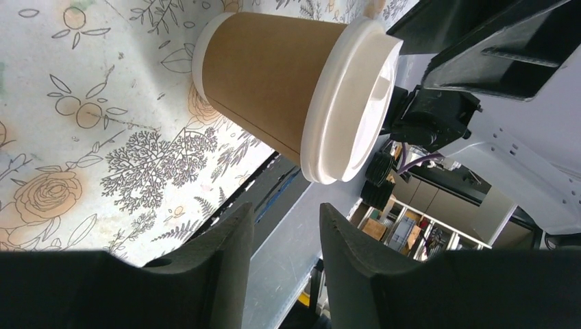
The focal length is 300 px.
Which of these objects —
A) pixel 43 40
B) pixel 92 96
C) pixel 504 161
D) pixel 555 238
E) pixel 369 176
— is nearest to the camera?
pixel 43 40

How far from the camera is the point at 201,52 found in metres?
0.168

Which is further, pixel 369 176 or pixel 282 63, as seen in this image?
pixel 369 176

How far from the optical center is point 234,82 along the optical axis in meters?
0.155

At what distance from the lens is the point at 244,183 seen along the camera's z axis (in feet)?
0.946

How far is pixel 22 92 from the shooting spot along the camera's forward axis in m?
0.114

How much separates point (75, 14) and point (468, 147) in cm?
40.0

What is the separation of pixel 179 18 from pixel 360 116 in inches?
4.34

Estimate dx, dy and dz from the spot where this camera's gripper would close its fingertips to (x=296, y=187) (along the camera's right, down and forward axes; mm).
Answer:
(8, 8, 249)

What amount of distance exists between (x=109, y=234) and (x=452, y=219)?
14.665 feet

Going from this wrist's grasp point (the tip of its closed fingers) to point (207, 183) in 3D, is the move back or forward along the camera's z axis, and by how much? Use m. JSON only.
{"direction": "forward", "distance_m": 0.088}

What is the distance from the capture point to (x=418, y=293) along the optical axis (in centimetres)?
4.2

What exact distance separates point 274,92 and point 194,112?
0.078 metres

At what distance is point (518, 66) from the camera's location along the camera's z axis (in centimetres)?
17.8

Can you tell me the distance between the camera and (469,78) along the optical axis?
17.2 centimetres

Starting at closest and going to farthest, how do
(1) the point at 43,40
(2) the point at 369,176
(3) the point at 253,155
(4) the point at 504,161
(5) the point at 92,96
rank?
(1) the point at 43,40
(5) the point at 92,96
(3) the point at 253,155
(4) the point at 504,161
(2) the point at 369,176

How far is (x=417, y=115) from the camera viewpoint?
0.376 m

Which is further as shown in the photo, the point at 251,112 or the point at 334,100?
the point at 251,112

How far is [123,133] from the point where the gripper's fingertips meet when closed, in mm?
96

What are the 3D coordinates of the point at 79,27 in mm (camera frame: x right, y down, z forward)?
(-88, -58, 120)

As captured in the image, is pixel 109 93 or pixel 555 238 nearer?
pixel 109 93

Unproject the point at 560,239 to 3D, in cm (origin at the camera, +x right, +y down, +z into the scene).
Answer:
(35.1, 9.4, 38.1)

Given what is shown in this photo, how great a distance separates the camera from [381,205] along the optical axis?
2.739 ft

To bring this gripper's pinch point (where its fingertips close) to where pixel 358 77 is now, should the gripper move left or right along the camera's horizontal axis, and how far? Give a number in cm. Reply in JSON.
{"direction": "right", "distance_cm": 3.0}

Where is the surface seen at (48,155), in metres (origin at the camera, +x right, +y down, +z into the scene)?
(-0.110, -0.006, 0.131)

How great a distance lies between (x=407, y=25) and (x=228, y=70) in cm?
11.4

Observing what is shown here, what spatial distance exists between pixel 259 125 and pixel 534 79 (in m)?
0.169
